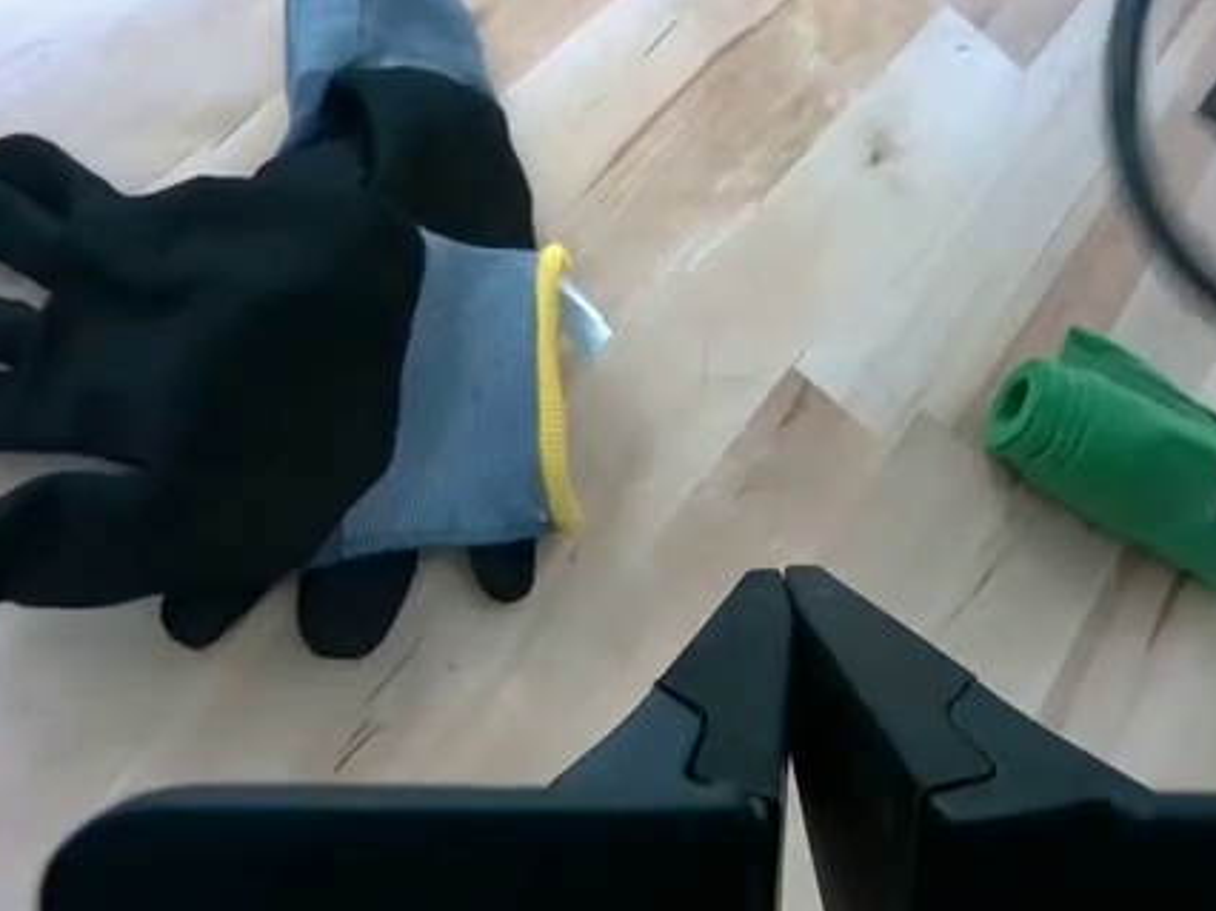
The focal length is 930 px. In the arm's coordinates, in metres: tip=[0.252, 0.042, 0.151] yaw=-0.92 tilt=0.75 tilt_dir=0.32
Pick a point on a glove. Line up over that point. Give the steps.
Glove: at (215, 398)
Spot straight below the gripper: (580, 713)
Gap right in the picture ≈ -0.092 m
Gap up in the picture ≈ 0.061 m
Picture right, in the arm's axes = (cos(yaw), sin(yaw)) = (cos(-0.92), sin(-0.92)) = (0.606, -0.796)
Picture up, in the arm's axes = (-sin(yaw), cos(yaw)) = (0.796, 0.606)
Move = gap right * picture right + gap up * picture up = -0.092 * (0.606, -0.796) + 0.061 * (0.796, 0.606) = (-0.007, 0.110) m
Goal = tip + move = (0.252, 0.042) + (-0.007, 0.110) = (0.245, 0.152) m
Distance to move = sqrt((-0.007)^2 + 0.110^2) = 0.110 m
Lined up to begin with (within 0.02 m)? 0.110 >= 0.02, so no
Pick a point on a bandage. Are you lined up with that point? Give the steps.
Bandage: at (1157, 472)
Spot straight below the gripper: (580, 713)
Gap right in the picture ≈ 0.180 m
Gap up in the picture ≈ 0.076 m
Picture right, in the arm's axes = (cos(yaw), sin(yaw)) = (cos(-0.92), sin(-0.92)) = (0.606, -0.796)
Picture up, in the arm's axes = (-sin(yaw), cos(yaw)) = (0.796, 0.606)
Move = gap right * picture right + gap up * picture up = 0.180 * (0.606, -0.796) + 0.076 * (0.796, 0.606) = (0.170, -0.097) m
Goal = tip + move = (0.252, 0.042) + (0.170, -0.097) = (0.422, -0.055) m
Distance to move = sqrt(0.170^2 + (-0.097)^2) = 0.196 m
Lined up (within 0.02 m)? 0.196 >= 0.02, so no
